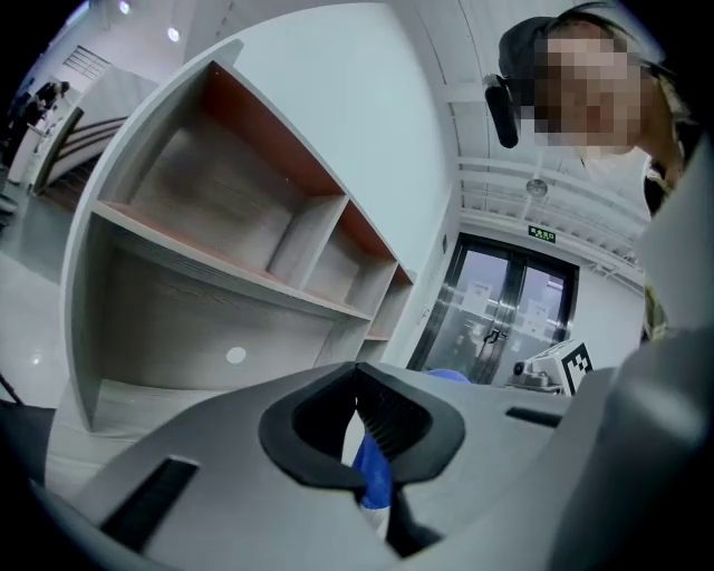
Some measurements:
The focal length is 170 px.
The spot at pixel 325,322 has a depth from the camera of 56.5 centimeters.
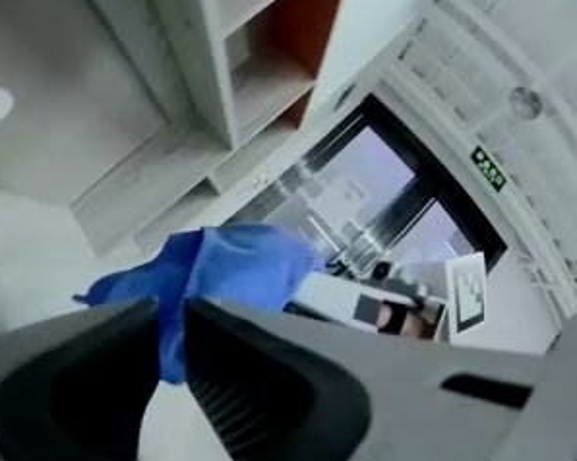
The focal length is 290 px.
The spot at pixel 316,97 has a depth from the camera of 119.8 centimeters.
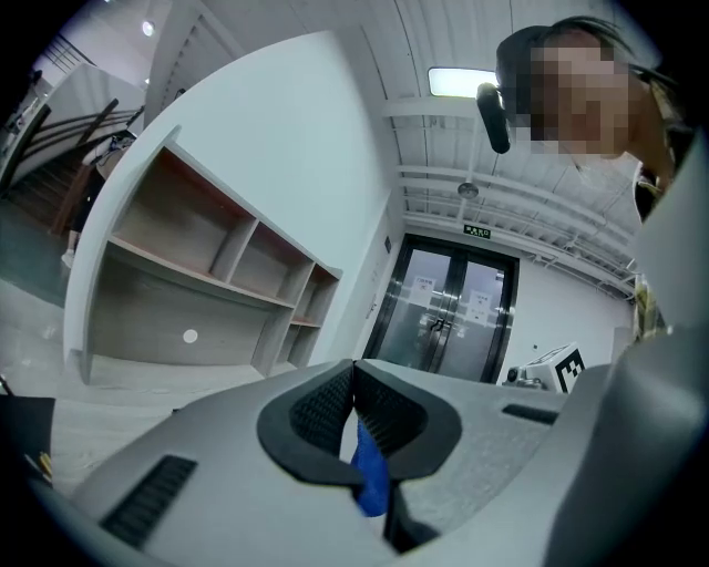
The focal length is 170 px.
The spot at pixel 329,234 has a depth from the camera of 95.4 centimeters.
